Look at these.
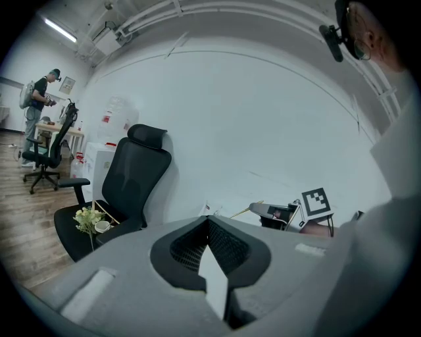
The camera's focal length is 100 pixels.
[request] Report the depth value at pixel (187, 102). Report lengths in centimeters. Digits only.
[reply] 71.9
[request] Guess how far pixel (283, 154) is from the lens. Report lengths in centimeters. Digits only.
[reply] 59.9
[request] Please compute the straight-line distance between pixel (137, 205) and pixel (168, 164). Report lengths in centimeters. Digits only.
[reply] 35.7
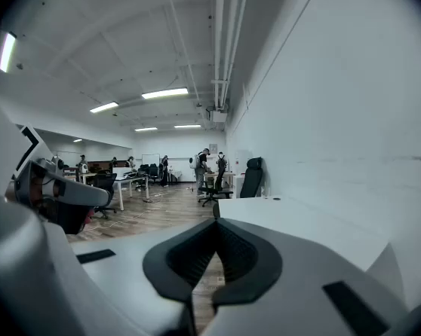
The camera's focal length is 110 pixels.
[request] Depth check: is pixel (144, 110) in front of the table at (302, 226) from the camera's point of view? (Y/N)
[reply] N
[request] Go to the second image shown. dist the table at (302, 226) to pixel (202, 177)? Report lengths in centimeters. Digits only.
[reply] 342.5
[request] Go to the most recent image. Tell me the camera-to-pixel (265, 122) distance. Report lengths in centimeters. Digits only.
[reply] 127.7
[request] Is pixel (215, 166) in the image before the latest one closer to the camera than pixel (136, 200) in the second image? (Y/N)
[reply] Y
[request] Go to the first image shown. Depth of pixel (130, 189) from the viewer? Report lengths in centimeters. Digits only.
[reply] 57.8
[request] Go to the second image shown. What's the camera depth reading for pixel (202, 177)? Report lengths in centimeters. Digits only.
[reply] 376.2
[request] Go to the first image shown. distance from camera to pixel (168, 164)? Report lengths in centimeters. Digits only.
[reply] 63.3
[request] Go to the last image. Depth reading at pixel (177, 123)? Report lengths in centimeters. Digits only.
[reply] 508.5
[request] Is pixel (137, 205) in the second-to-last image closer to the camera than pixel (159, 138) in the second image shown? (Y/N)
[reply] Y
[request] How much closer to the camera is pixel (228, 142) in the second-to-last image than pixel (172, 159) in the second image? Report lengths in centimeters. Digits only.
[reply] 467.3
